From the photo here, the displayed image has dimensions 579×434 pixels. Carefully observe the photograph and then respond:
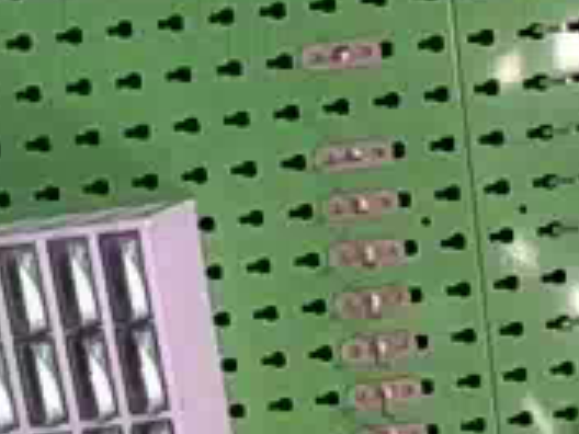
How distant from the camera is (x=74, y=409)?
2.012 feet

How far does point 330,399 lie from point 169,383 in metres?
0.226

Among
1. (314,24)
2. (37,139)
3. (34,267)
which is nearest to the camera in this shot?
(34,267)

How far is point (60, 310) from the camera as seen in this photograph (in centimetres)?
60.3

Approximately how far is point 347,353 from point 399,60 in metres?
0.303

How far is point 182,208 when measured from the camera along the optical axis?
0.690m

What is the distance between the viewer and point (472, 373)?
726 mm

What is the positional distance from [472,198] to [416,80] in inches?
5.16

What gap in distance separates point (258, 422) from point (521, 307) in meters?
0.301

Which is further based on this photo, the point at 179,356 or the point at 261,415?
the point at 261,415

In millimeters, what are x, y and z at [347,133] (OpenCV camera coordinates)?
(59, -83, 708)

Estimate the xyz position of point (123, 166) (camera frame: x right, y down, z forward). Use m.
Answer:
(-0.162, -0.051, 0.739)

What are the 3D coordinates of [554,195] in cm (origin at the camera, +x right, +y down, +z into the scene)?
(26.8, -2.2, 69.2)

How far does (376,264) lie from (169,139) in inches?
9.50

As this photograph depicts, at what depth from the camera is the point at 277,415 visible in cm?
75.7

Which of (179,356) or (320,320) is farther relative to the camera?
(320,320)

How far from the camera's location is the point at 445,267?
2.345 feet

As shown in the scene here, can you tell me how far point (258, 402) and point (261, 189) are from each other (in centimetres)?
22.5

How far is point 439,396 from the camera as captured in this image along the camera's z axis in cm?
73.4

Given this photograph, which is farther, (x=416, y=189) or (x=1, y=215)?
(x=1, y=215)

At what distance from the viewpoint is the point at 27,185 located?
2.472ft

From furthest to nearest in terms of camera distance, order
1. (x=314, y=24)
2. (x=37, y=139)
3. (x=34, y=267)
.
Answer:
1. (x=37, y=139)
2. (x=314, y=24)
3. (x=34, y=267)

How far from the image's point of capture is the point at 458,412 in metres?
0.734
